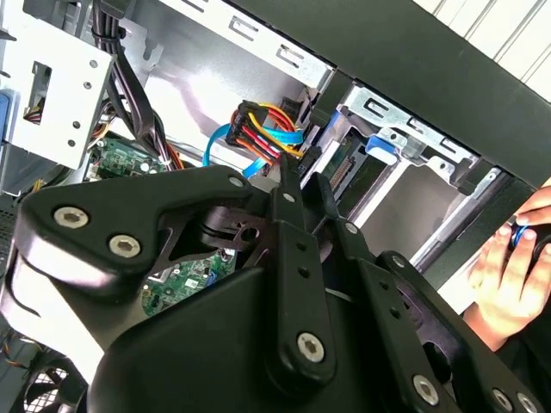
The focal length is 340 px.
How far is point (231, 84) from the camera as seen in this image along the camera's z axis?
1.014 feet

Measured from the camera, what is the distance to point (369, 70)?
14.7 cm

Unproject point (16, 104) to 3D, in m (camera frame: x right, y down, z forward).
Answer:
(-0.116, -0.045, 0.152)

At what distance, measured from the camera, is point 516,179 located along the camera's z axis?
0.585 ft

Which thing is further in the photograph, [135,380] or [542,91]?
[542,91]

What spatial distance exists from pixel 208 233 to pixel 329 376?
0.062 m

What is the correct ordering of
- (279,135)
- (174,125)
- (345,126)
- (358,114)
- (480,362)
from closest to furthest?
1. (480,362)
2. (358,114)
3. (345,126)
4. (279,135)
5. (174,125)

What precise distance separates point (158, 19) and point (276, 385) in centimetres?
30.1

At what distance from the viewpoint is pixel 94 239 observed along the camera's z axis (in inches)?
2.61

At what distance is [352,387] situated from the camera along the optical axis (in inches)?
2.74

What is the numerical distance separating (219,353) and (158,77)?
0.293m

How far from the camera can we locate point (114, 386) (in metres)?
0.052

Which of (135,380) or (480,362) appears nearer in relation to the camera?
(135,380)

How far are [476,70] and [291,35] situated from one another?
0.083 m

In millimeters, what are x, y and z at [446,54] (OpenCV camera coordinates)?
(74, -65, 145)

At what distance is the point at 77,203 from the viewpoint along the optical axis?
0.236 ft

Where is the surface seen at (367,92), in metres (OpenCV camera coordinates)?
(0.042, -0.051, 0.154)

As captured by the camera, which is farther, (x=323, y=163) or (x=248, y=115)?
(x=323, y=163)

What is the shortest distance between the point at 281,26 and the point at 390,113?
0.064 meters

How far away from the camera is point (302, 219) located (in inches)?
4.44

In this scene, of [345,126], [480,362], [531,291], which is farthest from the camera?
[531,291]

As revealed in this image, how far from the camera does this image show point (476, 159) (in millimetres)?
176

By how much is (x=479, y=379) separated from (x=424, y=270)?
5.13 inches
